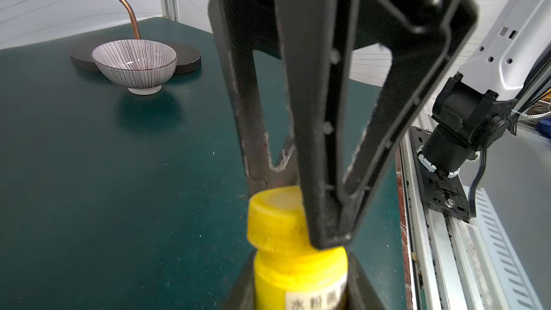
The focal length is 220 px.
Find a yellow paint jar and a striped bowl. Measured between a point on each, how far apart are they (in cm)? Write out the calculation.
Yellow paint jar: pixel (300, 277), depth ≈ 6.9 cm
Striped bowl: pixel (134, 71), depth ≈ 32.1 cm
Gap in the image plane ≈ 27.4 cm
Depth gap = 32.1 - 6.9 = 25.2 cm
Distance = sqrt(gap in the image plane^2 + depth gap^2) = sqrt(27.4^2 + 25.2^2) = 37.2 cm
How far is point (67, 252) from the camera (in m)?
0.194
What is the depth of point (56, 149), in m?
0.265
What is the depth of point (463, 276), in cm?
26.0
